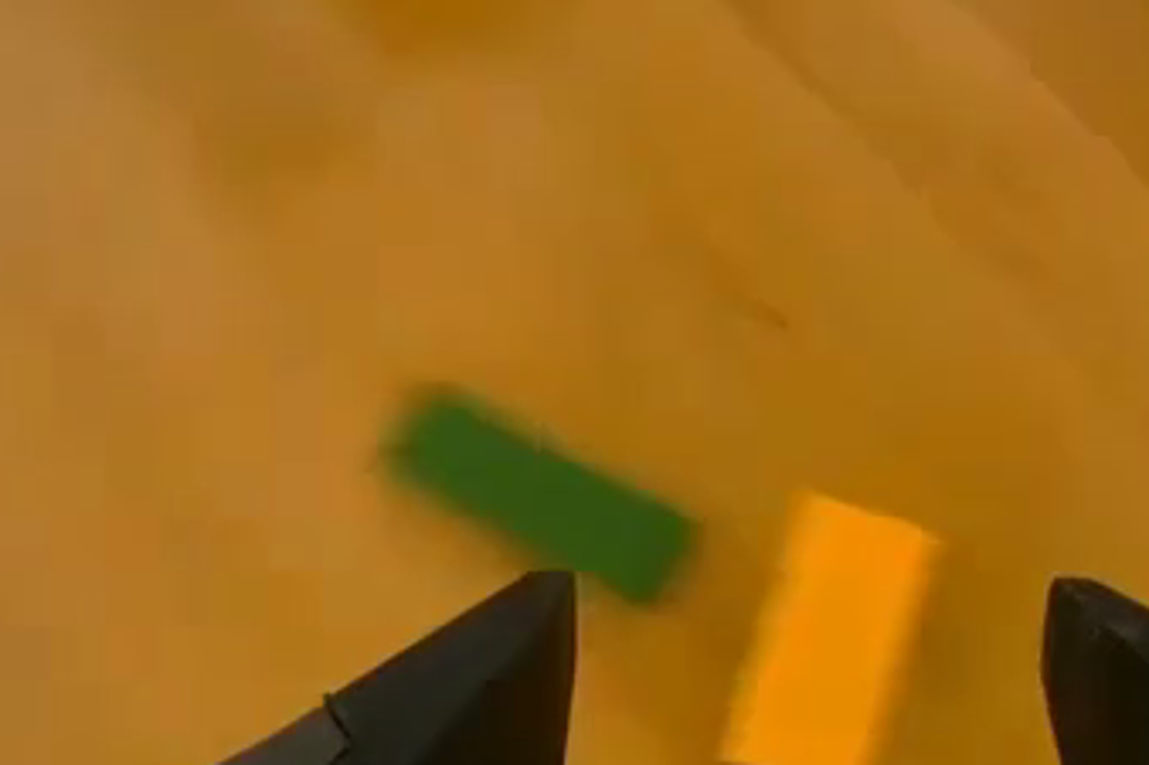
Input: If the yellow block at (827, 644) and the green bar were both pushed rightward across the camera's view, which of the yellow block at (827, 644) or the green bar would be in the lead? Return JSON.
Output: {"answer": "the yellow block"}
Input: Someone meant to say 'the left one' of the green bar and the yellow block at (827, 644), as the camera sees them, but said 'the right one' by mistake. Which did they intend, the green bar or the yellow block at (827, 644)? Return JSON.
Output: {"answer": "the green bar"}
